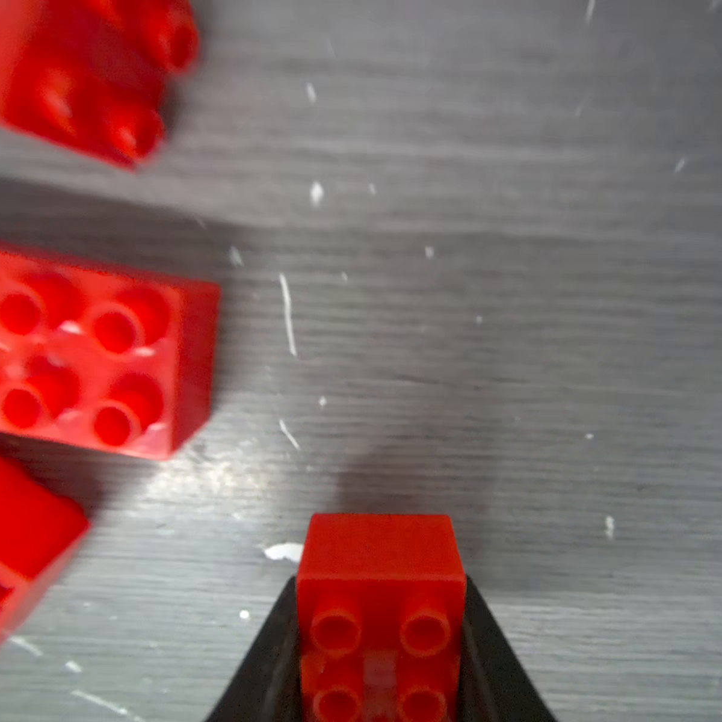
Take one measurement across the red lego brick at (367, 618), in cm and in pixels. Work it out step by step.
Physical size: about 3.1 cm
Opposite edges: (298, 618), (461, 618)
Size in pixels = 461 - 298 = 163 px
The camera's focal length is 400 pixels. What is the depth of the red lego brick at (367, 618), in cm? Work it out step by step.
Distance from the camera = focal length * physical size / size in pixels = 400 * 3.1 / 163 = 7.6 cm
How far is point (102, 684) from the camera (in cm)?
11.3
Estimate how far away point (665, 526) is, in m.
0.100
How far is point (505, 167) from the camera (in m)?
0.082
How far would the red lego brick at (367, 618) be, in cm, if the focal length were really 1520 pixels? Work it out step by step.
Distance from the camera = focal length * physical size / size in pixels = 1520 * 3.1 / 163 = 28.9 cm
